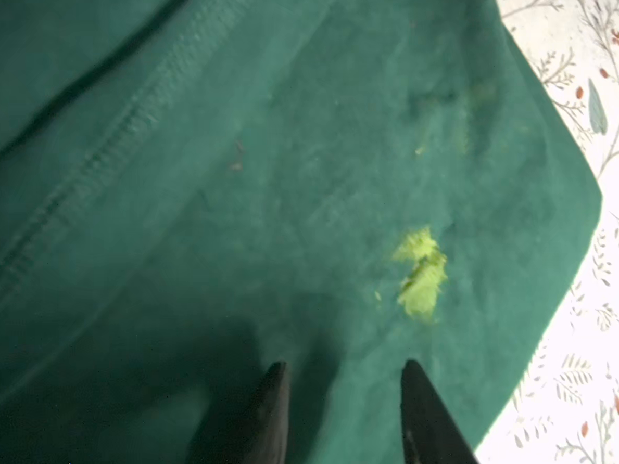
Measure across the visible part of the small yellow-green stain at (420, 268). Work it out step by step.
Physical size ≈ 2.9 cm
Endpoints: (416, 230), (427, 320)
Apparent size = √((427 − 416)² + (320 − 230)²) = 91 px
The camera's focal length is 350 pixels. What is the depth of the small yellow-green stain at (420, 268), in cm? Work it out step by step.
Distance from the camera = focal length × physical size / apparent size = 350 × 2.9 / 91 = 11.2 cm
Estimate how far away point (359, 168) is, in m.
0.114
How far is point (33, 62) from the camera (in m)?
0.073
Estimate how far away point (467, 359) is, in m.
0.128
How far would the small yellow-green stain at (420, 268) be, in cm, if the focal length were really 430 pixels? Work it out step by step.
Distance from the camera = focal length × physical size / apparent size = 430 × 2.9 / 91 = 13.7 cm
